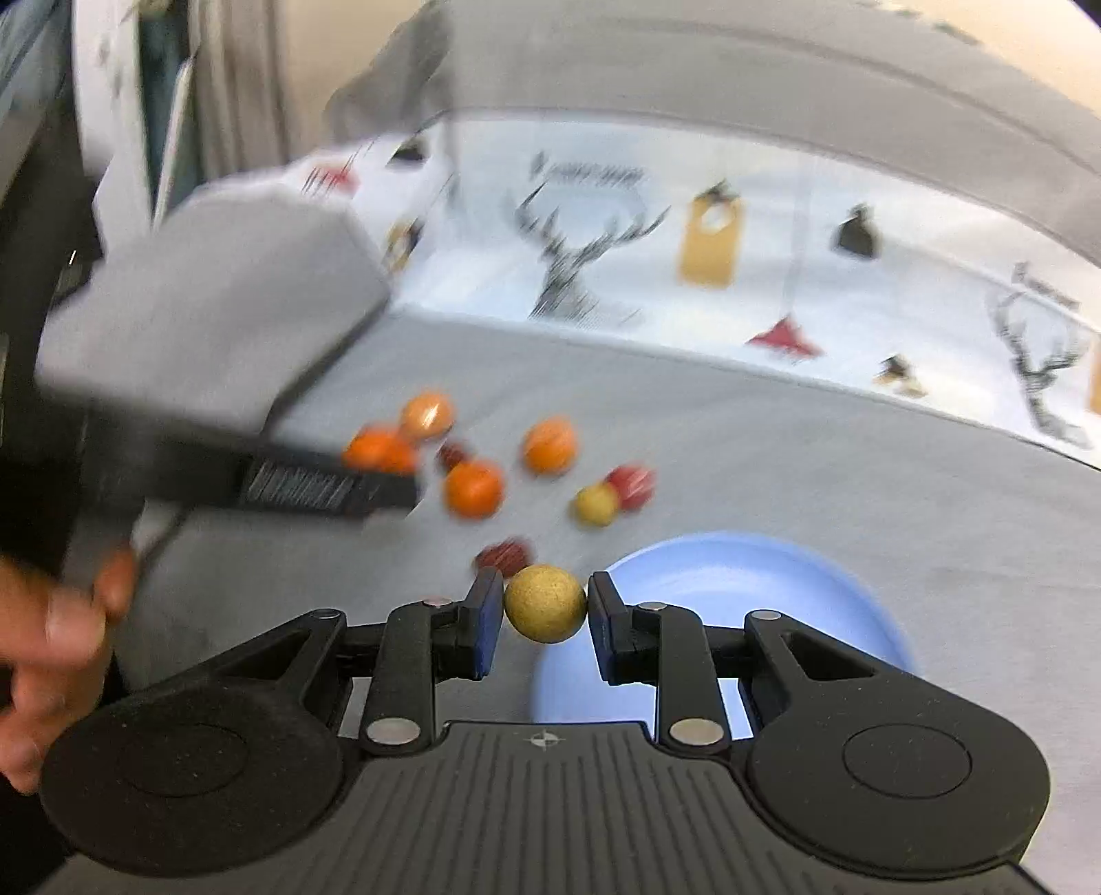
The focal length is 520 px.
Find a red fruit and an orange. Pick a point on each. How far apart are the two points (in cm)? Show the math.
Red fruit: pixel (632, 480), depth ≈ 32.8 cm
Orange: pixel (548, 443), depth ≈ 34.5 cm
Offset across the image ≈ 5.9 cm
Depth offset = 34.5 - 32.8 = 1.7 cm
Straight-line distance = √(offset across the image² + depth offset²) = √(5.9² + 1.7²) = 6.1 cm
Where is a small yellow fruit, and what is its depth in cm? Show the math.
Location: (544, 597)
Edge pixels: (545, 565), (545, 643)
Size in pixels = 643 - 565 = 78 px
Actual size ≈ 2.1 cm
Depth = focal length · actual size / size in pixels = 520 · 2.1 / 78 = 14.0 cm
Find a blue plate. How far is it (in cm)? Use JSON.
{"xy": [724, 576], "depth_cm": 27.9}
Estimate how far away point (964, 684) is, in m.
0.211
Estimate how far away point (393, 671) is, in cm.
7.2
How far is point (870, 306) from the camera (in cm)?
47.7
